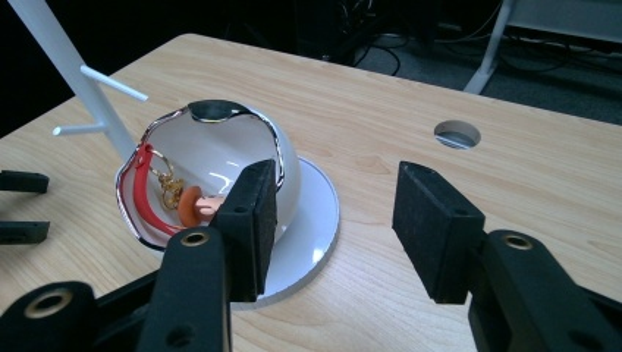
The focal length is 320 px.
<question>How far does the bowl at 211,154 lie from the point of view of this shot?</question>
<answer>about 29.0 centimeters</answer>
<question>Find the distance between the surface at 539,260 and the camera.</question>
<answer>about 6.2 centimeters</answer>
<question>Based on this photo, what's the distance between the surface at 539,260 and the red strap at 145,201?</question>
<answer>about 24.6 centimeters</answer>
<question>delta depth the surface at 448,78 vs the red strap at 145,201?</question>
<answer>about 127.0 centimeters</answer>
